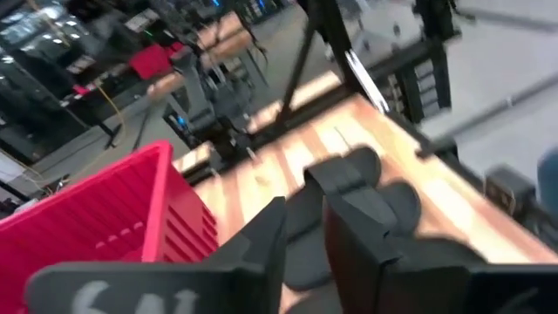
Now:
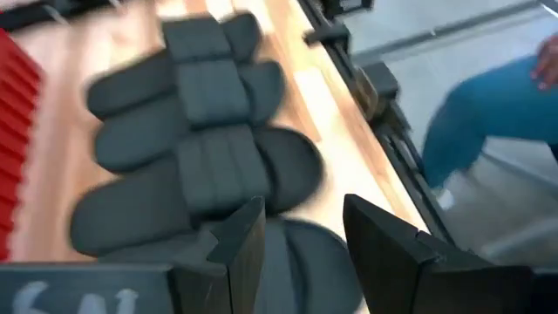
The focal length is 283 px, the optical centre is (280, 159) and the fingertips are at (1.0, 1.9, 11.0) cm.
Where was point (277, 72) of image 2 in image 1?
[410, 190]
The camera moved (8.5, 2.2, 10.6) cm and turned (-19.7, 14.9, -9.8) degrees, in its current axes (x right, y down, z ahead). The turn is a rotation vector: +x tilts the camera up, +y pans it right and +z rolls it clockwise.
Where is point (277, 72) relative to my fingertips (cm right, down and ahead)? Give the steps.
Match in image 1: (410, 190)
Lens distortion: small
With the camera's turn undone = (410, 190) rotated by (19.7, -14.9, 9.8) degrees = (331, 107)
Shift in x = 331 - 277 = 54 px
Pixels from centre = 331 - 280 = 51 px
Depth = (focal length * move right - pixels from centre * move ahead) / shift = (283 * 8.5 - 51 * 10.6) / 54 = (2405.5 - 540.6) / 54 = 1864.9 / 54 = 34.5 cm
Right of the camera = (x - centre x) * depth / focal length = (277 - 280) * 34.5 / 283 = -0.4 cm
Down from the camera = (y - centre y) * depth / focal length = (72 - 159) * 34.5 / 283 = -10.6 cm
Offset = (right, down, depth) - fingertips = (-0.4, -10.6, 34.5) - (1.0, 1.9, 11.0) = (-1.4, -12.5, 23.5) cm
Between the fingers? no
